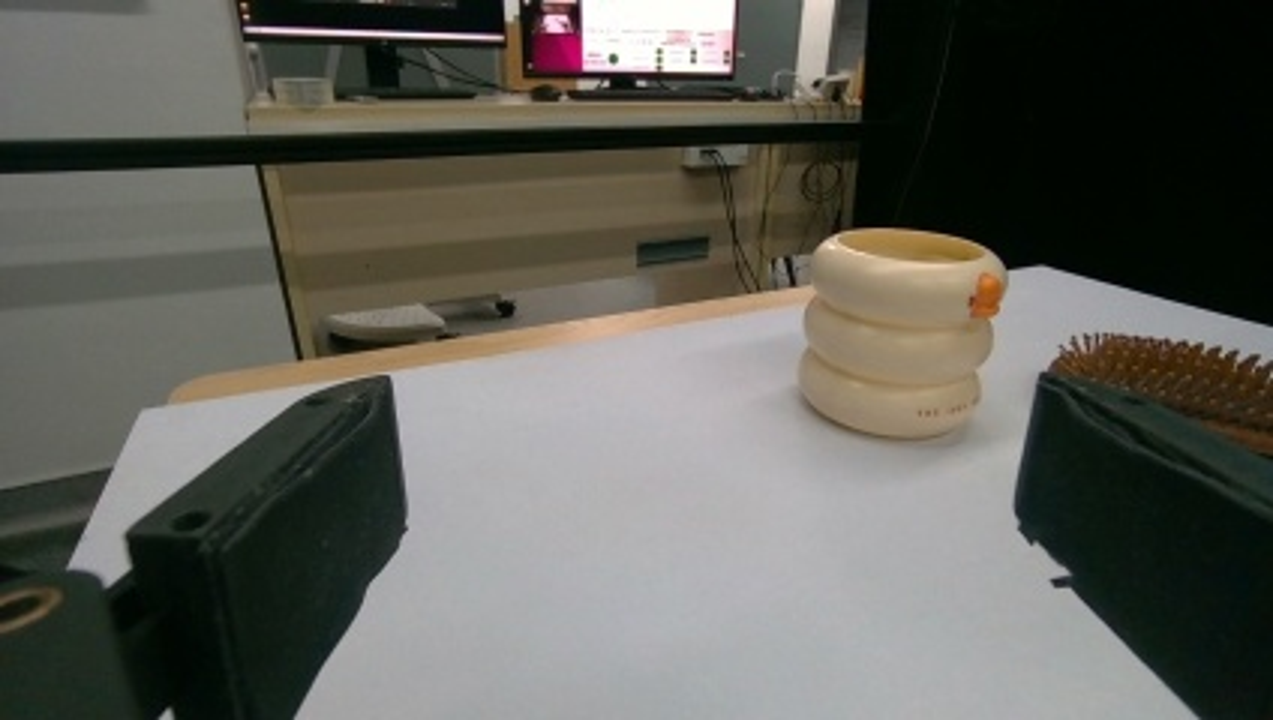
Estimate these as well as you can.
estimated width of the cup	3.9 inches
depth reading for the cup	13.1 inches
